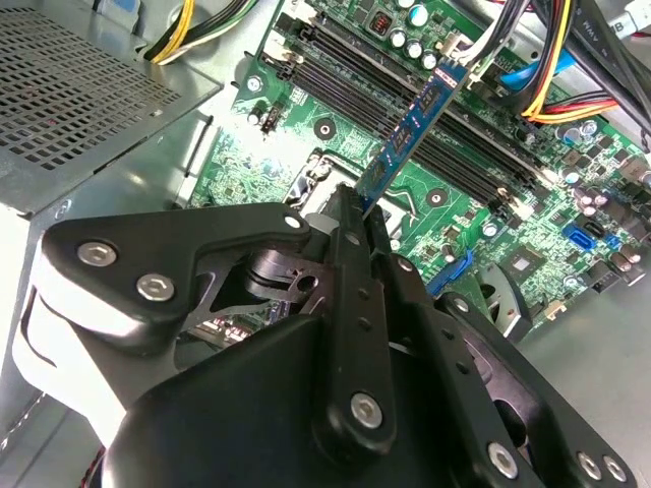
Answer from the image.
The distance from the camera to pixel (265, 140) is 23 cm.
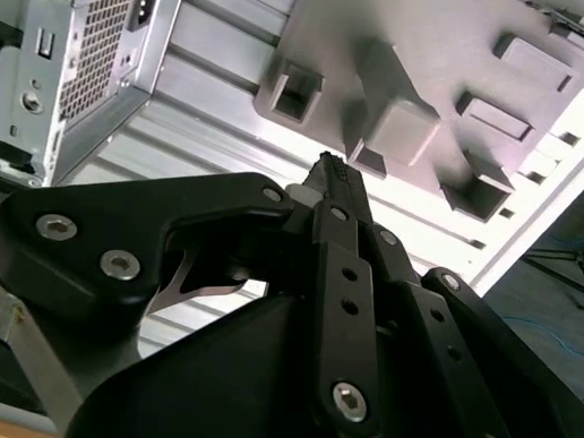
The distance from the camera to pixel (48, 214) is 8 cm.
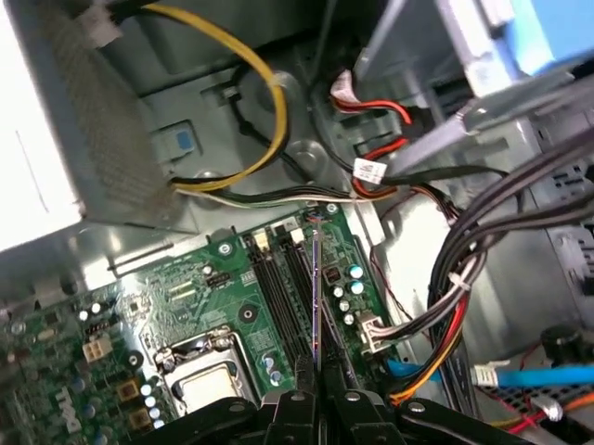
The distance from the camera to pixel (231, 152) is 25 cm.
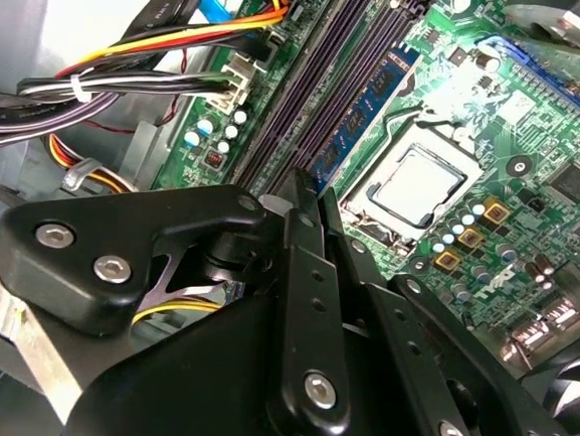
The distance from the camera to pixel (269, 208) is 13 cm.
